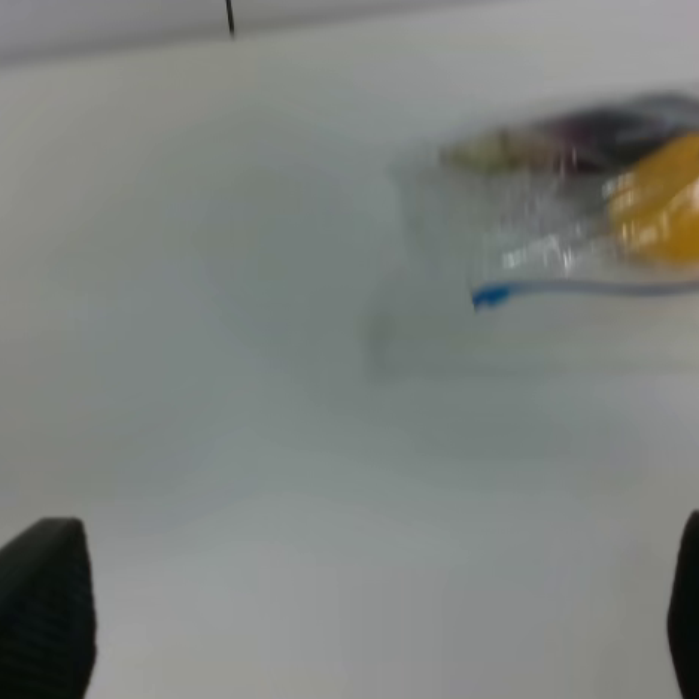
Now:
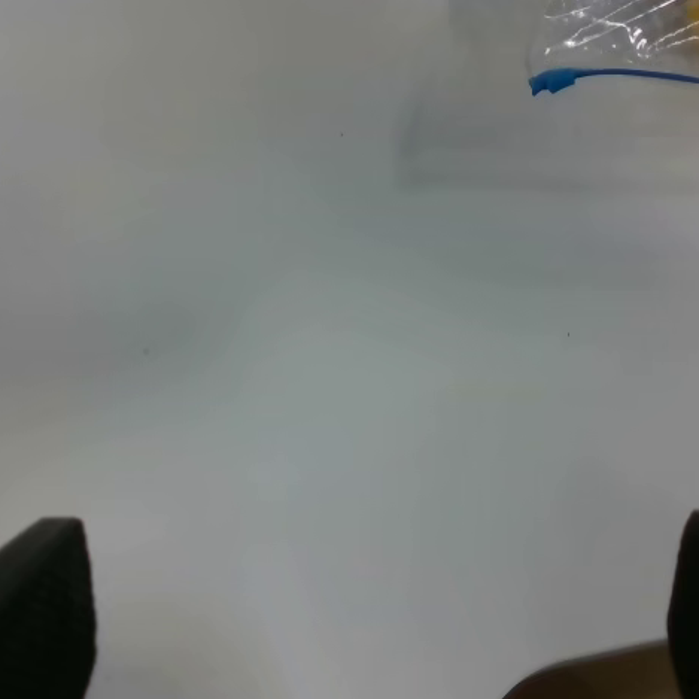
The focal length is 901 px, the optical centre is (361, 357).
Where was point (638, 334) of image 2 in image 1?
[583, 521]
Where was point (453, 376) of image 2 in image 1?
[420, 570]
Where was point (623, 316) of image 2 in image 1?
[569, 505]
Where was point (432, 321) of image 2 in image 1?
[399, 518]
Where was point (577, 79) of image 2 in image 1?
[511, 289]
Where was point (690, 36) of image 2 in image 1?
[610, 248]
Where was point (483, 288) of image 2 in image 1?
[443, 485]
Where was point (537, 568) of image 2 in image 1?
out of view
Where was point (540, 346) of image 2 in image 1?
[496, 537]
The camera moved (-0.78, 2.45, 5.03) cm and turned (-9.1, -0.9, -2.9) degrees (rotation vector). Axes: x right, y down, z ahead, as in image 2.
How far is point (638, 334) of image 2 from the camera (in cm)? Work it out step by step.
In image 1: (583, 521)
Lens distortion: small
With the camera's turn undone = (583, 521) rotated by (9.1, 0.9, 2.9) degrees = (589, 388)
Parallax in y = 388 − 334 = 54 px
Pixels from centre = 388 − 357 = 31 px
Depth = (focal length × move down − pixels from centre × move ahead) ÷ parallax = (901 × 2.45 − 31 × 5.03) ÷ 54 = (2207.45 − 155.93) ÷ 54 = 2051.52 ÷ 54 = 38.0 cm
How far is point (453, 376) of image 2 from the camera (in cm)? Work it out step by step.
In image 1: (420, 570)
Lens distortion: small
With the camera's turn undone = (420, 570) rotated by (9.1, 0.9, 2.9) degrees = (426, 426)
Parallax in y = 426 − 376 = 50 px
Pixels from centre = 426 − 357 = 69 px
Depth = (focal length × move down − pixels from centre × move ahead) ÷ parallax = (901 × 2.45 − 69 × 5.03) ÷ 50 = (2207.45 − 347.07) ÷ 50 = 1860.38 ÷ 50 = 37.2 cm
